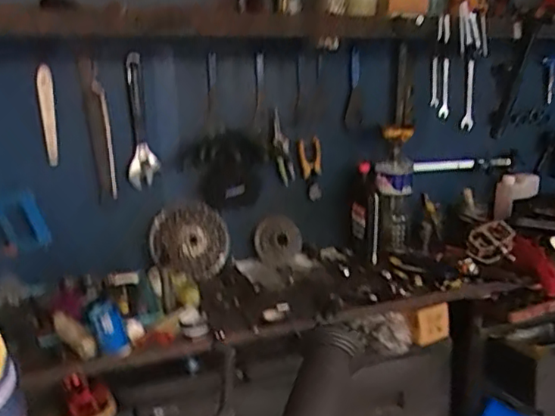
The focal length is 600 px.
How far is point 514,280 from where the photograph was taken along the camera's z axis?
4.594ft

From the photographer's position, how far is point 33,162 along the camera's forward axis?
132.3 centimetres

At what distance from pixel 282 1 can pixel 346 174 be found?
497 mm

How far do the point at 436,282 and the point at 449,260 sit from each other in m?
0.108

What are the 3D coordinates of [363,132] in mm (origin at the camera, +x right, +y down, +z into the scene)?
(226, -198, 1578)

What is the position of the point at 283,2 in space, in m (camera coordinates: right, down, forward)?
(0.014, -0.449, 1.327)

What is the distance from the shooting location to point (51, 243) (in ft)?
4.393

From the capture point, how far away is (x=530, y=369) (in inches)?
57.40

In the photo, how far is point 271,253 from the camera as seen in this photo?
157.9cm

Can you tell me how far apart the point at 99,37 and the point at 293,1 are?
421 mm

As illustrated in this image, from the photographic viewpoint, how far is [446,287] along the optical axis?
1.391 meters

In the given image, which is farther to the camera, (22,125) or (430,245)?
(430,245)

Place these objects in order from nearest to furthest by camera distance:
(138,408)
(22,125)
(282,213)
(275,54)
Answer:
(138,408)
(22,125)
(275,54)
(282,213)

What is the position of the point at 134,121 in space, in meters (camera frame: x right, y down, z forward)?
(-0.326, -0.198, 1.391)

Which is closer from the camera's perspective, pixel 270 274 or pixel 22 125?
pixel 22 125

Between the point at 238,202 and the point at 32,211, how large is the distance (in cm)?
48.5

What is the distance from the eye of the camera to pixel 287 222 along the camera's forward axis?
5.309 feet

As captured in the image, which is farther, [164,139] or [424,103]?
[424,103]

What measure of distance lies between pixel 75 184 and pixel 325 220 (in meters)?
0.652

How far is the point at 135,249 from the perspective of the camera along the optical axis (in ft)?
4.826

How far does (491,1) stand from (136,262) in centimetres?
107.8

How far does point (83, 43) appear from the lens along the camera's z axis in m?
1.301

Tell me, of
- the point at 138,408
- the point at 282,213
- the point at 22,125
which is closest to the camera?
the point at 138,408
